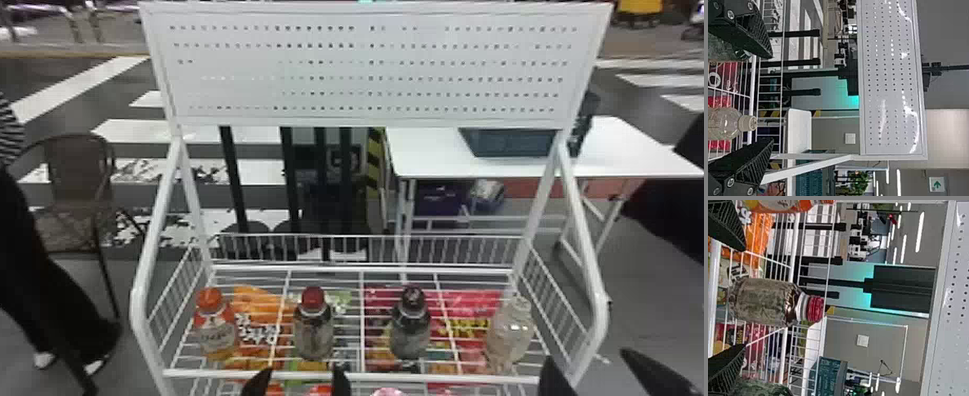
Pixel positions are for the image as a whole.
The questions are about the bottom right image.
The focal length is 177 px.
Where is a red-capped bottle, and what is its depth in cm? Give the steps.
Position in the image: (775, 302)
Endpoints: (728, 295), (824, 311)
Apparent size = √((824 − 728)² + (311 − 295)²) = 97 px
Actual size ≈ 13.1 cm
Depth = focal length × actual size / apparent size = 177 × 13.1 / 97 = 23.9 cm
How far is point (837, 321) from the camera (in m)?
2.095
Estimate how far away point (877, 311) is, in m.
1.976
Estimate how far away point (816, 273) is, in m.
2.227
